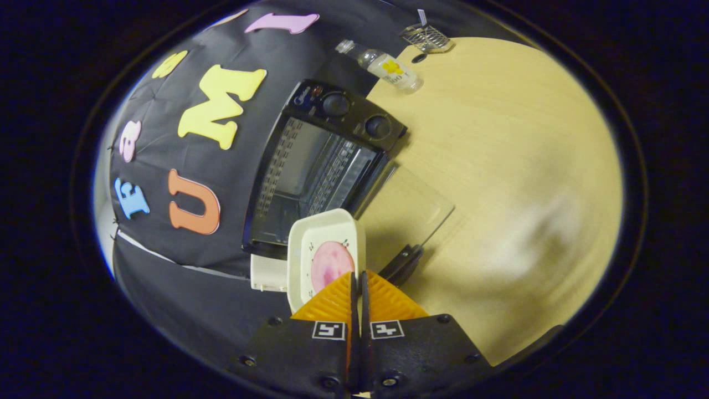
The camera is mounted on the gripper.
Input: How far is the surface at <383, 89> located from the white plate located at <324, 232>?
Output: about 18.2 inches
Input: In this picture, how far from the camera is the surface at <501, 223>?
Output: about 5.2 inches
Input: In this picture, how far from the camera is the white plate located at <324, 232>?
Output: about 7.8 inches
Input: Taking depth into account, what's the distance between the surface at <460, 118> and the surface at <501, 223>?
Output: about 6.8 inches
